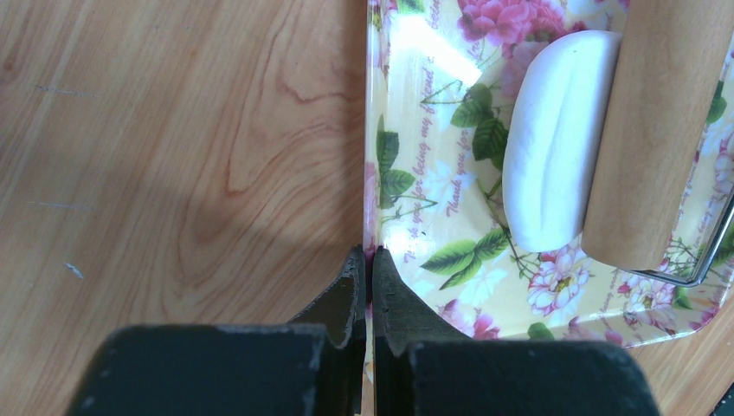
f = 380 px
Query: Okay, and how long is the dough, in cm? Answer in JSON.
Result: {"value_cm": 8.5}
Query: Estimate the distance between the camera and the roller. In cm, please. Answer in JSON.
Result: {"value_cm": 13.1}
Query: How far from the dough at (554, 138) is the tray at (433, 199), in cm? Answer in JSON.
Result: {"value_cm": 5.1}
